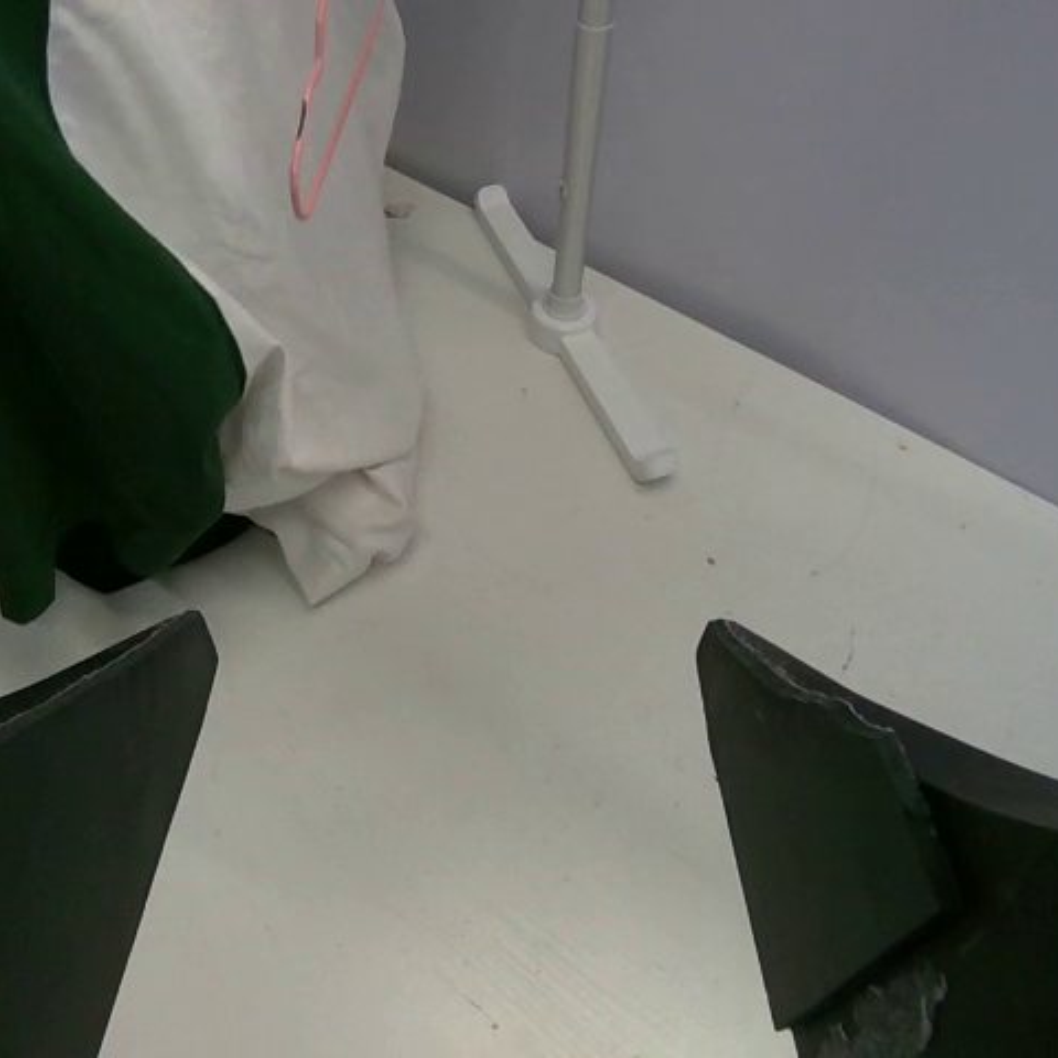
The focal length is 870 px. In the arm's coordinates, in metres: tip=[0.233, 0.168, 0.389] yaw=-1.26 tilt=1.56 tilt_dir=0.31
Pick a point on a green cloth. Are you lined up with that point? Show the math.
Green cloth: at (80, 364)
Going straight down, the gripper lands at: (448, 1025)
Error right in the image ≈ -0.180 m
Error up in the image ≈ 0.232 m
Image right, in the arm's axes = (cos(yaw), sin(yaw)) = (cos(-1.26), sin(-1.26)) = (0.306, -0.952)
Image up, in the arm's axes = (-sin(yaw), cos(yaw)) = (0.952, 0.306)
Move = error right × image right + error up × image up = -0.180 × (0.306, -0.952) + 0.232 × (0.952, 0.306) = (0.166, 0.242) m
Target = tip + move = (0.233, 0.168) + (0.166, 0.242) = (0.399, 0.410) m
Distance to move = √(0.166² + 0.242²) = 0.293 m
Lined up (within 0.02 m)? 0.293 ≥ 0.02, so no
